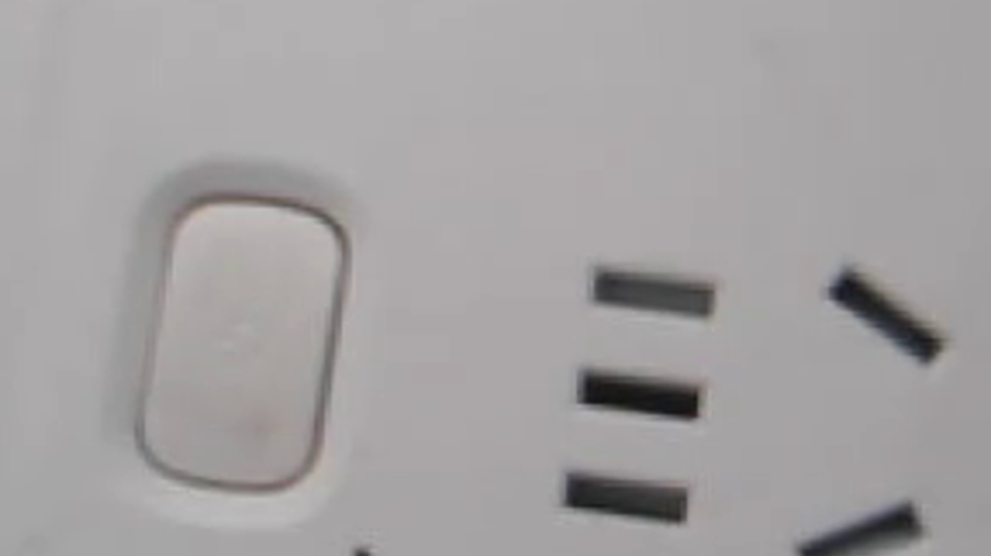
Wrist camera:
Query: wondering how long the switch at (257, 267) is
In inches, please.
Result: 0.7 inches.
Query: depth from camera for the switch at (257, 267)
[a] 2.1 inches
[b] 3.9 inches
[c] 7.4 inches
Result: [b] 3.9 inches
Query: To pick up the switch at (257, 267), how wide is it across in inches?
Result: 0.4 inches.
